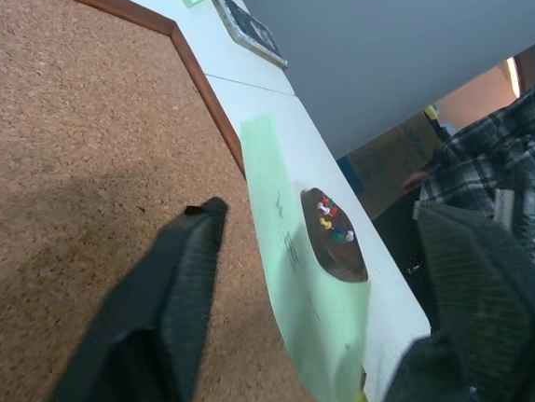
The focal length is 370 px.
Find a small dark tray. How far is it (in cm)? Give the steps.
Location: (351, 263)
Endpoints: (316, 189), (347, 282)
Size in the image = √((347 - 316)² + (282 - 189)²) = 98 px
True size ≈ 10.3 cm
Distance = focal length · true size / size in the image = 370 · 10.3 / 98 = 38.9 cm
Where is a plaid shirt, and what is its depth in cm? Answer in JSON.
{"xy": [525, 161], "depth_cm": 67.2}
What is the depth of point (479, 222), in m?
0.083
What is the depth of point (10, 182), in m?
0.118
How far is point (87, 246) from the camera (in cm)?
13.0
